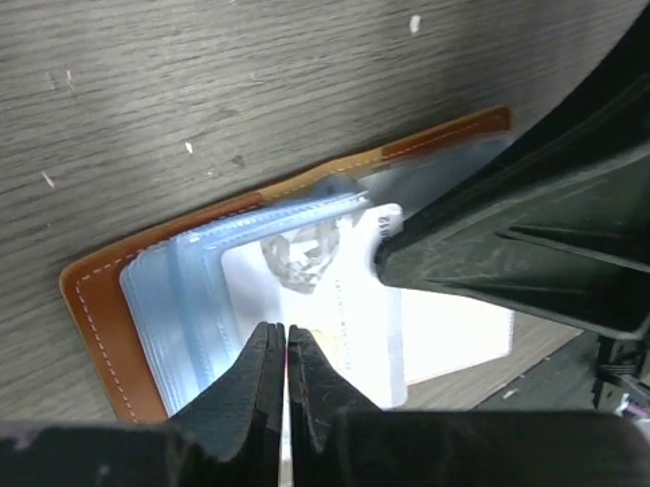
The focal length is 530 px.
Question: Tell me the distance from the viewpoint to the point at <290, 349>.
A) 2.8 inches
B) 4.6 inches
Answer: B) 4.6 inches

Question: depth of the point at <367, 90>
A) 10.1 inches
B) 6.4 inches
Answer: B) 6.4 inches

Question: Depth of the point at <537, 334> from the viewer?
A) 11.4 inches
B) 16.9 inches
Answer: A) 11.4 inches

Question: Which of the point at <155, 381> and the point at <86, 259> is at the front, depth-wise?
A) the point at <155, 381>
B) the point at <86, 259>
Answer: B) the point at <86, 259>

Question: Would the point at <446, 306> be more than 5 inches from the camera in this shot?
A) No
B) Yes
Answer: B) Yes

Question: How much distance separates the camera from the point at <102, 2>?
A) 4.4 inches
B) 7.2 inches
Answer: A) 4.4 inches

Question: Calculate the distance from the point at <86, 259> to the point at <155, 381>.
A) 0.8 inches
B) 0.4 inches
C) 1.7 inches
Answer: C) 1.7 inches

